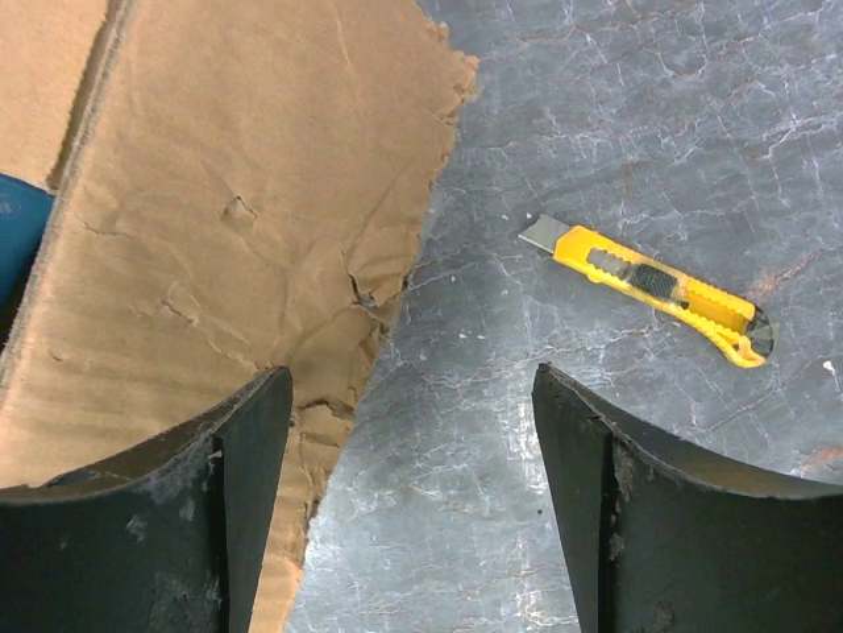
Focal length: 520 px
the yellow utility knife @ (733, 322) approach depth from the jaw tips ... 9.0 centimeters.
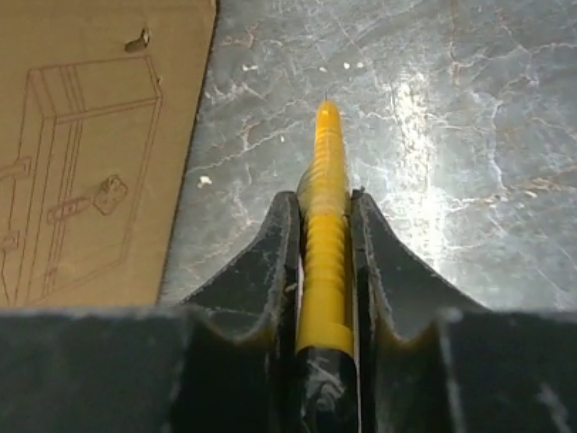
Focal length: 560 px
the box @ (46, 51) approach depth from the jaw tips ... 7.8 centimeters.
